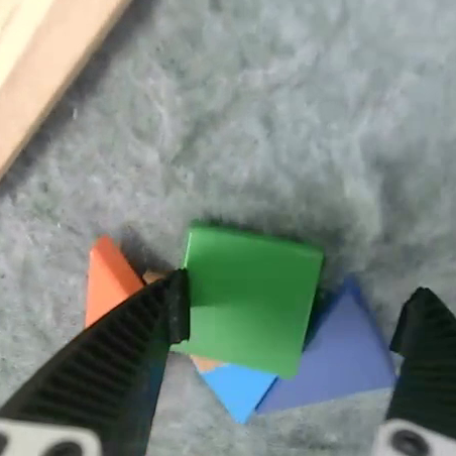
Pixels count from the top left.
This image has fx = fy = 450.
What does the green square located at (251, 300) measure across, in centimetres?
roughly 3.3cm
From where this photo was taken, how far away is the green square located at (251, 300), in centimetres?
roughly 12.3cm
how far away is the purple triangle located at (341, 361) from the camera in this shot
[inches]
roughly 5.3in
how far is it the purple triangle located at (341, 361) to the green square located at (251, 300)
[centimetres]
roughly 3.5cm
